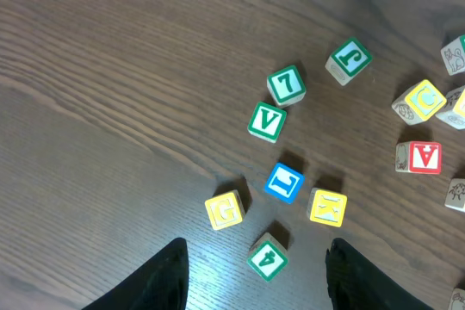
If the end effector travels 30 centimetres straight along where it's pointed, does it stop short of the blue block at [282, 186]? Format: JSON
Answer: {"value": false}
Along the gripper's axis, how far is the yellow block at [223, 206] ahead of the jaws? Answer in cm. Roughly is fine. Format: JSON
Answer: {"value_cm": 15}
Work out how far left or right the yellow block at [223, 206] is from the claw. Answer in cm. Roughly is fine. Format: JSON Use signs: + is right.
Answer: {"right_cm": -3}
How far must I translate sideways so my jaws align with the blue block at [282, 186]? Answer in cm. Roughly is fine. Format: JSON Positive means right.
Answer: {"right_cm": 3}
